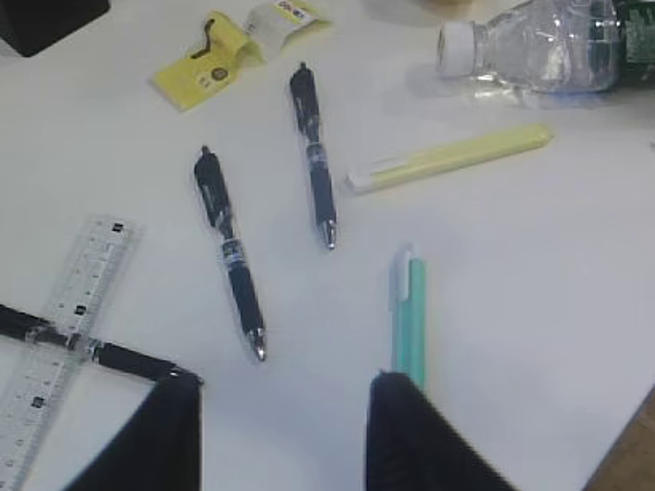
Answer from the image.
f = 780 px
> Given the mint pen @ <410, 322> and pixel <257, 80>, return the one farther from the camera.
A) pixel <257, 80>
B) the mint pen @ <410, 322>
A
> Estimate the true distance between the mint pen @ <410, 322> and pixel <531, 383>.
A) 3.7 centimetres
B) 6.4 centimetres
B
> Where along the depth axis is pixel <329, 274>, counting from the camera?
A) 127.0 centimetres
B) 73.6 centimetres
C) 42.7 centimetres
C
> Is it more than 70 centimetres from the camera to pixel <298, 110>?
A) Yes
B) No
B
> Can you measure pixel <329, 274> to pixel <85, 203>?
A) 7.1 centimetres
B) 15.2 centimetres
B
